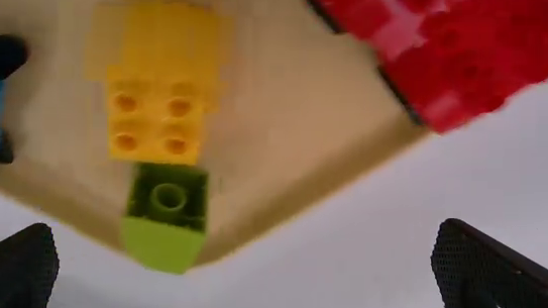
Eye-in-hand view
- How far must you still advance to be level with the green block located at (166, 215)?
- Approximately 47 mm.
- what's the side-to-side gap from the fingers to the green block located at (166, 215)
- Left 31 mm.
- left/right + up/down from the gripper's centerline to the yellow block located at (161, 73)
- Left 26 mm and up 26 mm.
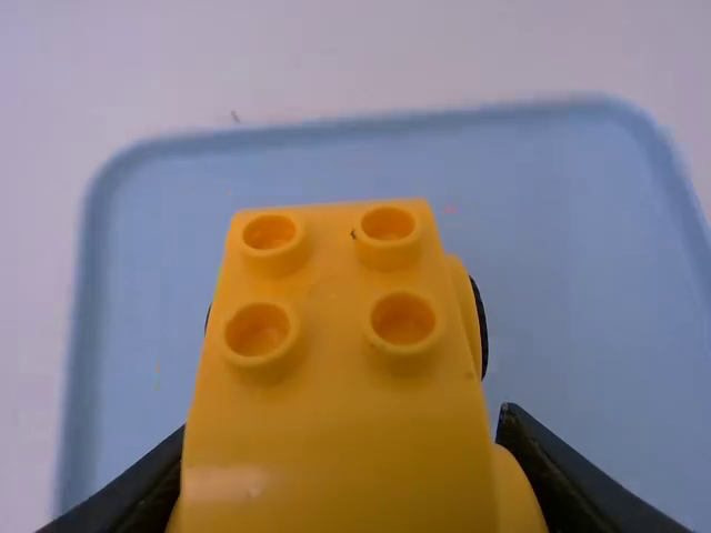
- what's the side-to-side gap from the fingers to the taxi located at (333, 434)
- Left 3 mm.
